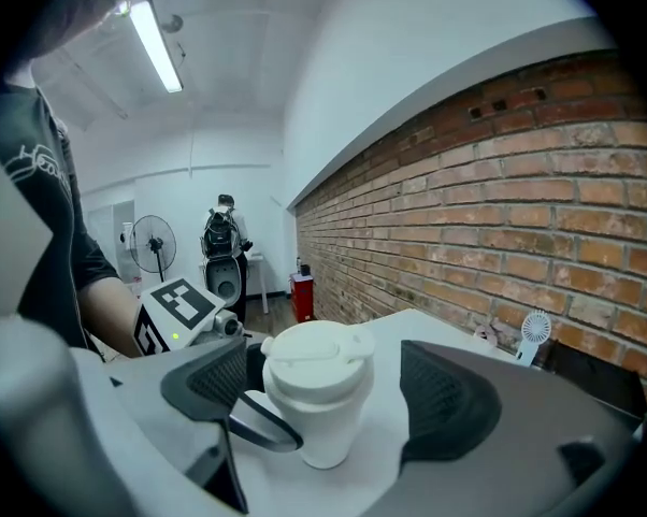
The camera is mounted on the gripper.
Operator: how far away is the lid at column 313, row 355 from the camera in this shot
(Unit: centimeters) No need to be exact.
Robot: 10 cm
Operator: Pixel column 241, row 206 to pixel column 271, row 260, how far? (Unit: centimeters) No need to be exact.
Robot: 92 cm
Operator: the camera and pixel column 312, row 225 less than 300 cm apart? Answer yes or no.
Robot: yes
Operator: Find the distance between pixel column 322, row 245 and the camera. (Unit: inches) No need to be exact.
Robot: 56 in
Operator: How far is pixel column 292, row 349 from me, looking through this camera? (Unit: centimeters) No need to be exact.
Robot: 11 cm
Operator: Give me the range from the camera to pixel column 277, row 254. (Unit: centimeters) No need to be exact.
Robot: 244 cm
